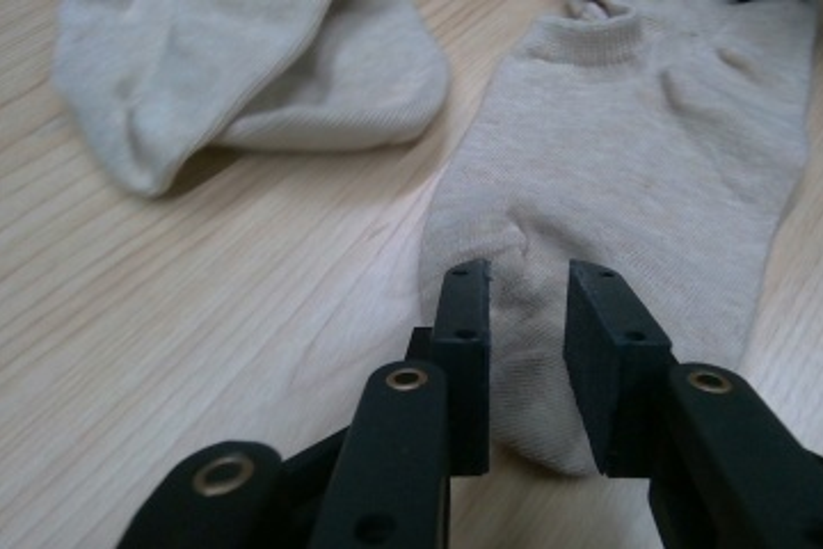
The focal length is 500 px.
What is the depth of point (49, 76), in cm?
14.9
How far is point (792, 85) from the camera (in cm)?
13.9
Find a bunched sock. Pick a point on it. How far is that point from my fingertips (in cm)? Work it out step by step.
Where the fingertips would meet: at (522, 307), depth ~ 11.4 cm
Bunched sock: at (248, 81), depth ~ 12.3 cm
Ahead = object depth - fingertip depth = 12.3 - 11.4 = 0.9 cm
Right of the fingertips ~ -6.8 cm
Down from the fingertips ~ -5.6 cm
Straight-line distance = sqrt(ahead**2 + right**2 + down**2) = sqrt(0.9**2 + (-6.8)**2 + (-5.6)**2) = 8.9 cm
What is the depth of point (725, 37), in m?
0.147
